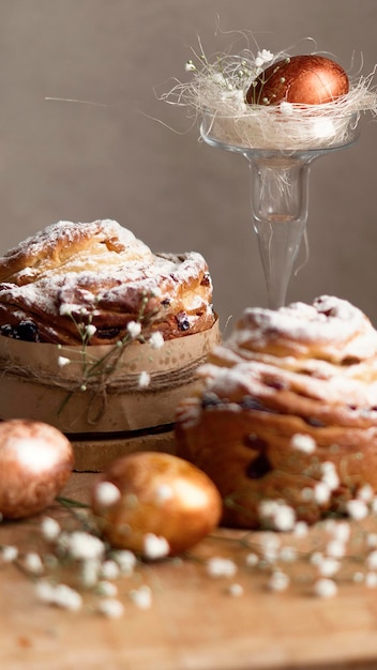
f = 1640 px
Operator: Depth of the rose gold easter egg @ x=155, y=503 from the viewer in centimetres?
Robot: 69
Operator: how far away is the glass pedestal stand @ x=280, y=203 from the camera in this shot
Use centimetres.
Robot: 99
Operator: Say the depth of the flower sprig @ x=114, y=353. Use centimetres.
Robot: 79
